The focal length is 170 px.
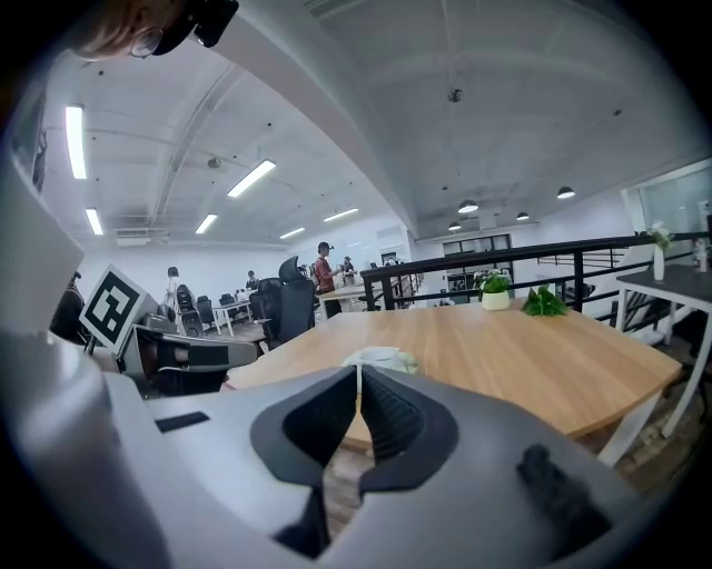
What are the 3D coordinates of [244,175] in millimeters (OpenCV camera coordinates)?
(-2655, -2555, 3078)

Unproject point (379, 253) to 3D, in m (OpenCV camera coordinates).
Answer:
(0.774, -1.082, 5.893)

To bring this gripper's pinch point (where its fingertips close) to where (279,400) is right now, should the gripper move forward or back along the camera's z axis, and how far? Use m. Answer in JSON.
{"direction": "back", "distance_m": 0.051}

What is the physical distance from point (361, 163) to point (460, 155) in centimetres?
304.6

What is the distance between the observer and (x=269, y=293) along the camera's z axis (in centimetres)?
177.3

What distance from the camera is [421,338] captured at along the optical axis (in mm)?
548

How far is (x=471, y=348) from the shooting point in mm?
411

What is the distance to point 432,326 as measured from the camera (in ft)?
2.077

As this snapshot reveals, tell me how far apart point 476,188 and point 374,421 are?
20.749ft

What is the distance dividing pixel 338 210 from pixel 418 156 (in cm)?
329.1

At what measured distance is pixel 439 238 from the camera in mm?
6116

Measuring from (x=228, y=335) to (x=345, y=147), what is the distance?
5.094 metres

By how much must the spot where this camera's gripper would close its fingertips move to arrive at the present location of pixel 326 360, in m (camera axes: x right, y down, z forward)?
(-0.094, 0.191, 0.400)

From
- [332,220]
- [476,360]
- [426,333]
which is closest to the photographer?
[476,360]

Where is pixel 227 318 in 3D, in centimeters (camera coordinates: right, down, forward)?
(-343.7, 89.8, 374.5)

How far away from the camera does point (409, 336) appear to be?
0.584 meters

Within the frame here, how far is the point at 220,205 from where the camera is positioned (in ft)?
12.498

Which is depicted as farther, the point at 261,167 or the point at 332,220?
the point at 332,220

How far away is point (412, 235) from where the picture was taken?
597.3 centimetres

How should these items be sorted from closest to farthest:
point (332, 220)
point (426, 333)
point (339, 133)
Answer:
1. point (426, 333)
2. point (339, 133)
3. point (332, 220)

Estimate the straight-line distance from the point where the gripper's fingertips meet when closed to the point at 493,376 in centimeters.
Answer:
37.4

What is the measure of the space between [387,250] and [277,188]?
4010mm

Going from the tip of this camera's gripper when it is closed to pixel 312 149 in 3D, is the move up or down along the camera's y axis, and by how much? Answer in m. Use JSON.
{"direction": "up", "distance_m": 2.897}

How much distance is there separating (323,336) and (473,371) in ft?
1.965

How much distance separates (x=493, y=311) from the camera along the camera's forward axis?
620 mm

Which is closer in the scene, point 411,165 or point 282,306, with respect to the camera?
point 282,306
